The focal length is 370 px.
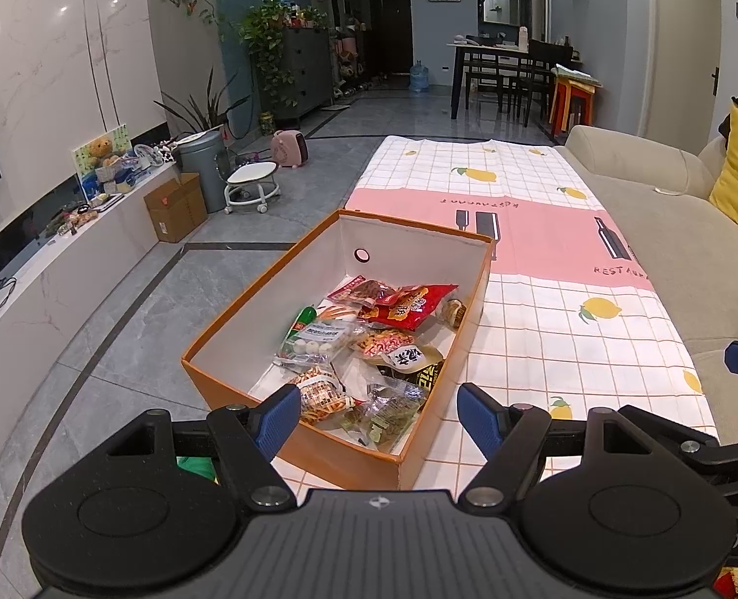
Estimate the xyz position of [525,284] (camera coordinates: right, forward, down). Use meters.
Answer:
(0.232, 0.507, -0.022)

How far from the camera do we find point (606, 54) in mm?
1813

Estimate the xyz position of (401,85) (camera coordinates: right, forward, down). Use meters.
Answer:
(0.432, 4.426, -2.965)

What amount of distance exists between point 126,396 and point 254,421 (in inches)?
40.70

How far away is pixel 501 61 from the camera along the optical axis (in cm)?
312.6

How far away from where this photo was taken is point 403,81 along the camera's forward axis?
4631mm

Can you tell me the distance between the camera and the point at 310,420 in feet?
1.054

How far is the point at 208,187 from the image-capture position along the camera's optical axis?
62.60 inches

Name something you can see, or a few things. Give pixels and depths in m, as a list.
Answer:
- snack packets (367,349): 0.382 m
- checked cloth (573,349): 0.405 m

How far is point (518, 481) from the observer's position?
62 millimetres

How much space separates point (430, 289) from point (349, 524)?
0.387 m

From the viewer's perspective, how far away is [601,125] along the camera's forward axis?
212.5cm

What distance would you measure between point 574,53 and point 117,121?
11.427 feet

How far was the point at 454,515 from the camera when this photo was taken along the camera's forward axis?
0.054m

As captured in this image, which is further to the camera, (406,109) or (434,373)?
(406,109)

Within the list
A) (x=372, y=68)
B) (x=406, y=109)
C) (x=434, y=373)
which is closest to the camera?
(x=434, y=373)

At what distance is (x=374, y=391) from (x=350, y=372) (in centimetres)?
7.1

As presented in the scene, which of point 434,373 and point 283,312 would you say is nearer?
point 434,373
